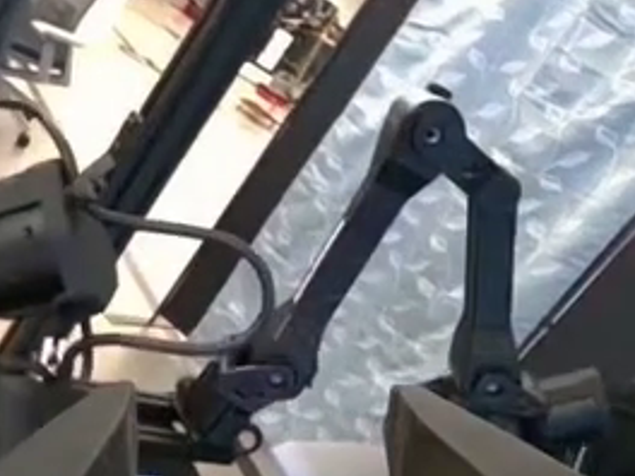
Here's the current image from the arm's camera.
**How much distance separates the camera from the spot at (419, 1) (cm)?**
230.9 centimeters.

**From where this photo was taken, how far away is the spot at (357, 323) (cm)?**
220.3 centimeters.

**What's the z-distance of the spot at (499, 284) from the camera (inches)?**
27.7 inches.

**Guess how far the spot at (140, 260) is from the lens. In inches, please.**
118.2 inches.

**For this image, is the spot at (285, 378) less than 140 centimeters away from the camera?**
Yes.

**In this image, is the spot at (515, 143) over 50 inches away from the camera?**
Yes.

